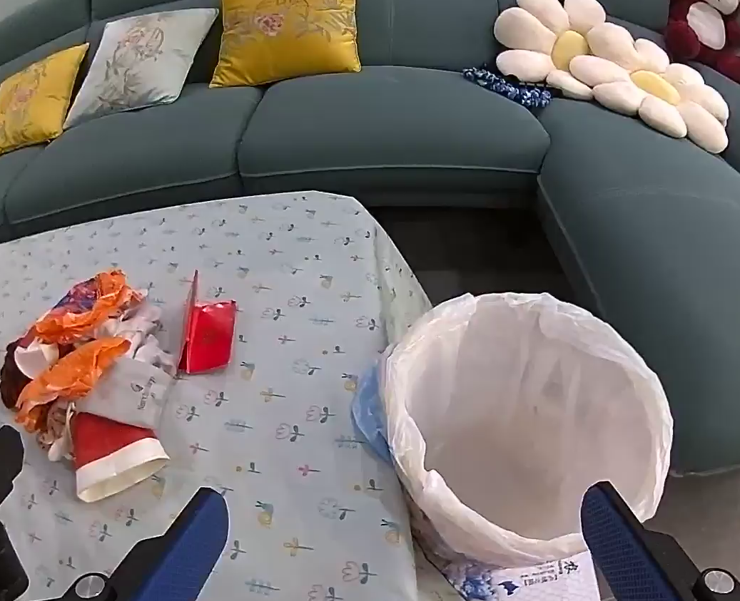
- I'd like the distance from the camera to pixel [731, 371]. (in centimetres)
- Its depth is about 44.9 cm.
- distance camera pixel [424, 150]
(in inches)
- It's 36.3 in away.
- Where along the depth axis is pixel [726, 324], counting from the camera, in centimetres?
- Approximately 49.2 cm.
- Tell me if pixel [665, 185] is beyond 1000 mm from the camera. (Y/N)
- N.
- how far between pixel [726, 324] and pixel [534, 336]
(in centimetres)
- My estimate is 35.2 cm.
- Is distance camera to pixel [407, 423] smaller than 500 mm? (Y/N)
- Y.
